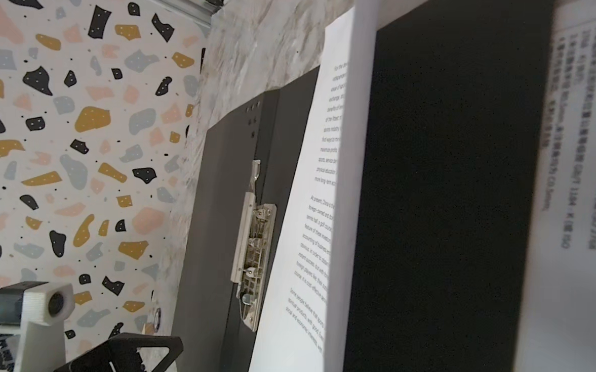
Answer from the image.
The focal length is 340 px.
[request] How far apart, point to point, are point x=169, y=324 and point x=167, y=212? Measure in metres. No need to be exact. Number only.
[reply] 0.28
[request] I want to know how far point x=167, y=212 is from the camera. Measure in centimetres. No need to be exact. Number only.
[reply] 76
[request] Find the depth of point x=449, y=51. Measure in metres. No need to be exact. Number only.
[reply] 0.16
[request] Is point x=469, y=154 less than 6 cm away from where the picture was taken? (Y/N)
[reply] N
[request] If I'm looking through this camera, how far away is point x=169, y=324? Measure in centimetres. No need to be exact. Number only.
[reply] 54
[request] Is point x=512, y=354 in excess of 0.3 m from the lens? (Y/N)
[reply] N
